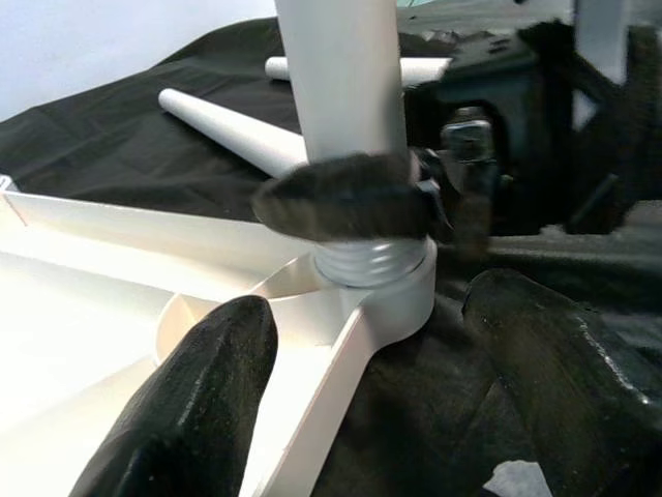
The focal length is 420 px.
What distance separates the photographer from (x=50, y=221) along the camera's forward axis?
28.0 centimetres

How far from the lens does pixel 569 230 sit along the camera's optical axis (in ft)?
0.382

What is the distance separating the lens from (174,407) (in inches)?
2.37

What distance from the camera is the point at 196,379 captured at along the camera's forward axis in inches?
2.55

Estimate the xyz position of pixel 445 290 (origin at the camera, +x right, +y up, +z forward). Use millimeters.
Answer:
(53, -20, 202)

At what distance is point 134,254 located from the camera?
0.258m

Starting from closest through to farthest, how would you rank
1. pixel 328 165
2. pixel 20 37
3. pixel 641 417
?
pixel 641 417 < pixel 328 165 < pixel 20 37

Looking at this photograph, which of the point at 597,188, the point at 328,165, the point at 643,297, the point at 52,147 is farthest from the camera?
the point at 52,147

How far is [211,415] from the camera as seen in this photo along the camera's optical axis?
6.4 centimetres

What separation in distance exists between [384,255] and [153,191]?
236 mm

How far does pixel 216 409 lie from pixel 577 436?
56 millimetres

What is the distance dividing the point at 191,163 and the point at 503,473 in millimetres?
309

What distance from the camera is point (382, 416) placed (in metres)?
0.163

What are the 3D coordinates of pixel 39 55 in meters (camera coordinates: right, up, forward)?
(-0.376, 0.247, 0.529)

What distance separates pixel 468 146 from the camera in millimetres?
110

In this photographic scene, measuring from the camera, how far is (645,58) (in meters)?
0.098

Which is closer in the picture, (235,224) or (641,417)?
(641,417)

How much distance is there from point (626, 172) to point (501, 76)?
40mm

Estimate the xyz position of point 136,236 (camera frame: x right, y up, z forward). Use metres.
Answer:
(-0.120, 0.008, 0.252)

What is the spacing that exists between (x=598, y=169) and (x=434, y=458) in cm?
10.9

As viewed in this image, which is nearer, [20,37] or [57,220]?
[57,220]

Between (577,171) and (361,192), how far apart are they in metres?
0.057

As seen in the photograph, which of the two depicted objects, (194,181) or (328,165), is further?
(194,181)
